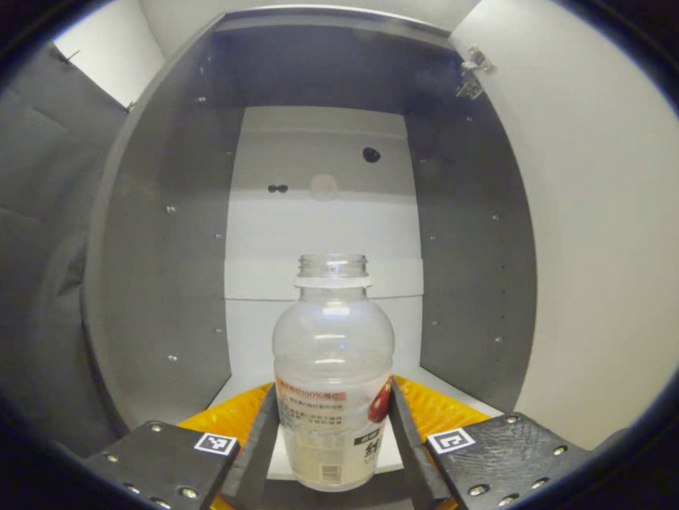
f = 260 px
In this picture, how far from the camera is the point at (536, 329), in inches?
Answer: It's roughly 7.4in from the lens.
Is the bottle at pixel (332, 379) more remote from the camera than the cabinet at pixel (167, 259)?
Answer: no
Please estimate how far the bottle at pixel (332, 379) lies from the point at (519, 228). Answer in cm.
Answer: I get 25.7cm.
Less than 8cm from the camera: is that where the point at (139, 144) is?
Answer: no
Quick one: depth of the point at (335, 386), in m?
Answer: The camera is 0.098m from the point at (335, 386).
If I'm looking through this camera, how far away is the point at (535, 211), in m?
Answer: Its depth is about 0.196m.
